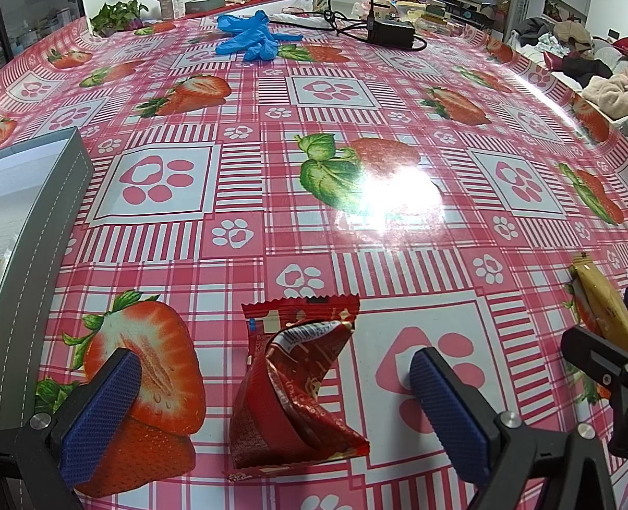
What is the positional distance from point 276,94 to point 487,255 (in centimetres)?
20.2

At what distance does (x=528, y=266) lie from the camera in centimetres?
15.2

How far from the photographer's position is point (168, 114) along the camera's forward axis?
0.212 meters

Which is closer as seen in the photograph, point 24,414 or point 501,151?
point 24,414

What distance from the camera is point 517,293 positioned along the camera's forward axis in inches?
5.52

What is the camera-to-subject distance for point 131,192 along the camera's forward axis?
157 mm

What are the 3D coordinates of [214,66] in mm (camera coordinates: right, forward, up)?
(-98, 282, 199)

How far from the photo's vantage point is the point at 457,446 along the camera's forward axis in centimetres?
7.0

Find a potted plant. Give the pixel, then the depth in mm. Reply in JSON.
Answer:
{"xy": [119, 14], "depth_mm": 1185}

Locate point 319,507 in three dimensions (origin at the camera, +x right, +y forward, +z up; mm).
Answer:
(5, 80, -81)

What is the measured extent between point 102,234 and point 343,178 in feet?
0.441

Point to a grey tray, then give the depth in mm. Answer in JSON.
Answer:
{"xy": [27, 259], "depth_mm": 93}

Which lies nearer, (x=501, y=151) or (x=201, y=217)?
(x=201, y=217)

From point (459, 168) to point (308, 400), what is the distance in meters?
0.187

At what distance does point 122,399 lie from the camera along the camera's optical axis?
0.269ft

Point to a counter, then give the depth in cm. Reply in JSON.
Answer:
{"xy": [261, 196], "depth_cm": 16.2}

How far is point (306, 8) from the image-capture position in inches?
107.79

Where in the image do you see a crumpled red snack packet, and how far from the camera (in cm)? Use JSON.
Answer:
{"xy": [290, 385], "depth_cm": 7.7}

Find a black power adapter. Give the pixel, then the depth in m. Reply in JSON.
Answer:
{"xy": [393, 31], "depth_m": 0.379}

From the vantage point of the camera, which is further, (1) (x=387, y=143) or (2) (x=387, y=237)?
(1) (x=387, y=143)

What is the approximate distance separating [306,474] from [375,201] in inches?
5.23

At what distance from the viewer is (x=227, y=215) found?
0.152m
